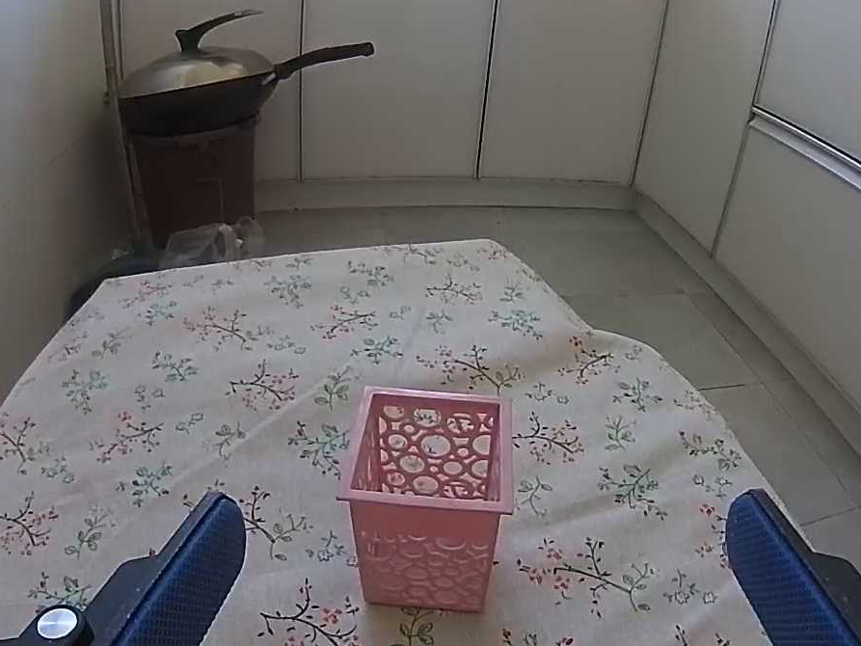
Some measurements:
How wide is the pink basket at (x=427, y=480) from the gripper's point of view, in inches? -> I'd put it at 3.0 in.
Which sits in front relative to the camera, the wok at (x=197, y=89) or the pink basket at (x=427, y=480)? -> The closer one is the pink basket.
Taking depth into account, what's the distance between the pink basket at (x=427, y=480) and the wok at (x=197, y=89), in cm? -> ~78.6 cm
